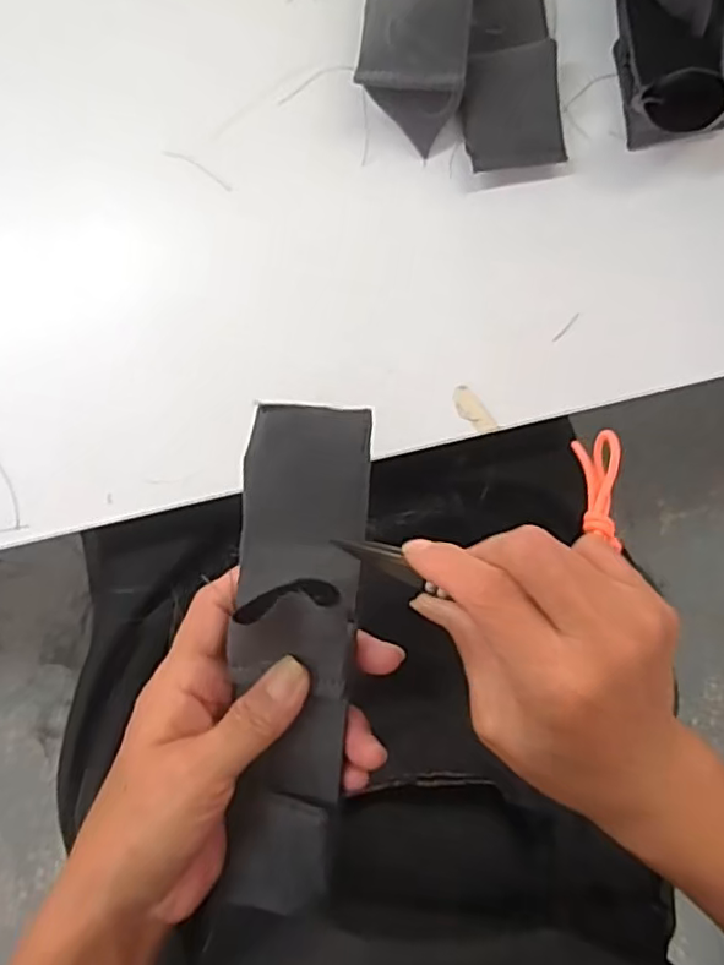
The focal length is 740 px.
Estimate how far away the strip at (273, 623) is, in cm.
26.7
